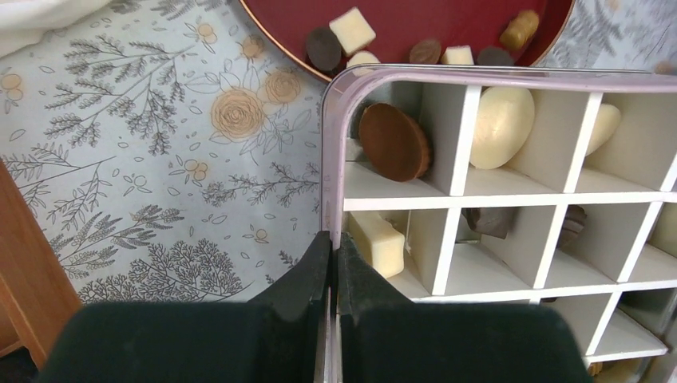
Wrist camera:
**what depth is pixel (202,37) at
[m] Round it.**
Depth: 0.26 m.

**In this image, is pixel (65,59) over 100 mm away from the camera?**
Yes.

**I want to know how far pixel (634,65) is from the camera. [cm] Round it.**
About 31 cm.

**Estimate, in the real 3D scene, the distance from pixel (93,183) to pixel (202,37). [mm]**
Roughly 134 mm.

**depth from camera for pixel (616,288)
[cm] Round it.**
16 cm, roughly.

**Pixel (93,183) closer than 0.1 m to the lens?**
No.

